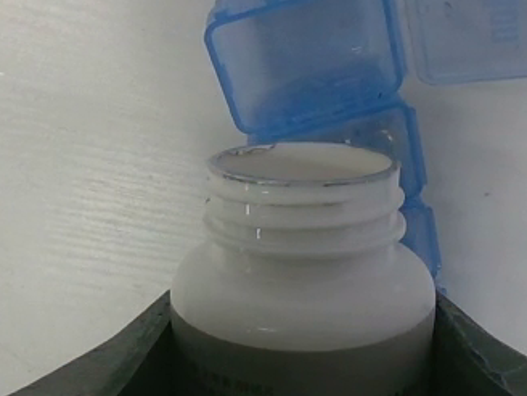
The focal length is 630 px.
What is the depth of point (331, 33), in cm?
13.0
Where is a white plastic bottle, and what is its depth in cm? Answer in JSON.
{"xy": [301, 324], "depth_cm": 9.7}
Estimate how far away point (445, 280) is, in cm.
20.1
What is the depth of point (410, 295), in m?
0.106
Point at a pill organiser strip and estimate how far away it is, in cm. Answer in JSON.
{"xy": [330, 57], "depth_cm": 13.3}
